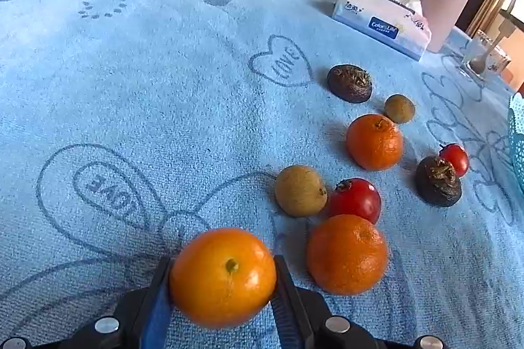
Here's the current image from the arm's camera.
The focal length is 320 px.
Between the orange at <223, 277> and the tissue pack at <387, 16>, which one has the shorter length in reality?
The orange.
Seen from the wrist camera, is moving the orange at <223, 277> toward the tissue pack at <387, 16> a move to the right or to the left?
Right.
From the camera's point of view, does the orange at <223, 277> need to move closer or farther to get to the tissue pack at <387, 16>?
Farther.
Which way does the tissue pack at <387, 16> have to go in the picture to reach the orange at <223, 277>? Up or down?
Down.
